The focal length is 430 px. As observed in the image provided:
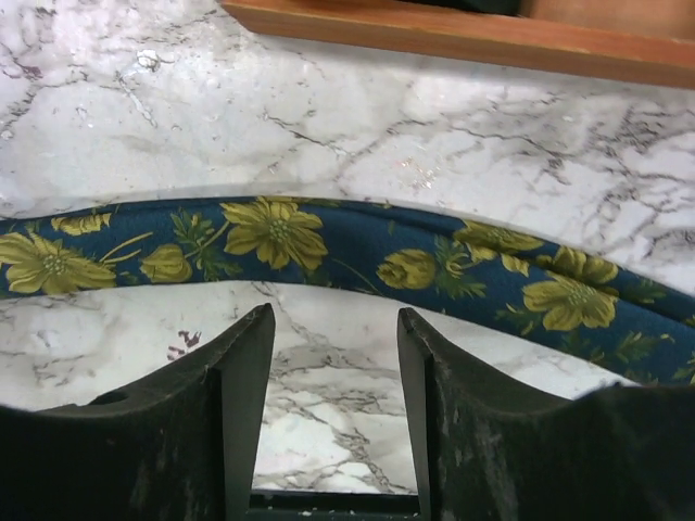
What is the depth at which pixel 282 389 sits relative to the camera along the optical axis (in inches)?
8.40

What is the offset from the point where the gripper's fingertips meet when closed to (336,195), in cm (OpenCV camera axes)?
(0.0, -4.8, 3.2)

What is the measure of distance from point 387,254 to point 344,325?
0.043 m

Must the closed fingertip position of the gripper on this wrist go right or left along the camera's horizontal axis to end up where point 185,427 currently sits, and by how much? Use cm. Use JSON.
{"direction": "left", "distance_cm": 2.2}

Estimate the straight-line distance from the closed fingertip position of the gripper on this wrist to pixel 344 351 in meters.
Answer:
0.062

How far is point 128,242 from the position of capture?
0.575ft

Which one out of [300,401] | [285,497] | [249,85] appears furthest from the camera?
[285,497]

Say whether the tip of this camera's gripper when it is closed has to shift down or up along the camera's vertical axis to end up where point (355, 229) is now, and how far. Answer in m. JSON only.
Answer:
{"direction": "up", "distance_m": 0.034}

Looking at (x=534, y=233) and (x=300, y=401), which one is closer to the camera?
(x=534, y=233)

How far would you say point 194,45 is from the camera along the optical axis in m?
0.161

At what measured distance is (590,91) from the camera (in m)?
0.169

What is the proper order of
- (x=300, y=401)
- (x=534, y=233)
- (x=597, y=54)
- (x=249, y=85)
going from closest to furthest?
(x=597, y=54)
(x=249, y=85)
(x=534, y=233)
(x=300, y=401)

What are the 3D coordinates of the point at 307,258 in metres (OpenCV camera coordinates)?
(-0.019, -0.002, 0.183)

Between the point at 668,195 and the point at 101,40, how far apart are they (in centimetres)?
24.1

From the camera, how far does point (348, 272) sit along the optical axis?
0.187m

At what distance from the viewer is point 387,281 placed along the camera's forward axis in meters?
0.188

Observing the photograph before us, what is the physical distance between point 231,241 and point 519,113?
5.08 inches

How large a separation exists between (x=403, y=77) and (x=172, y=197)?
0.107 m

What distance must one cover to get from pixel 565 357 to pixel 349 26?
180 millimetres

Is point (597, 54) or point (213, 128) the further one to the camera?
point (213, 128)

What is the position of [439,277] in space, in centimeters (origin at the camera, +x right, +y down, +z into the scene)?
(3.9, 0.6, 18.6)

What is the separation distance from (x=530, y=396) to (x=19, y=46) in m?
0.208

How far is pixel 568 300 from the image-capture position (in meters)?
0.190

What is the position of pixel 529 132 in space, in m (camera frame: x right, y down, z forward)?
(0.074, -0.054, 0.174)

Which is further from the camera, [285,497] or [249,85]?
[285,497]

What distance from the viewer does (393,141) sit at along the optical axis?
0.174m

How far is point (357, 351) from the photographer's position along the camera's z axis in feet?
0.678
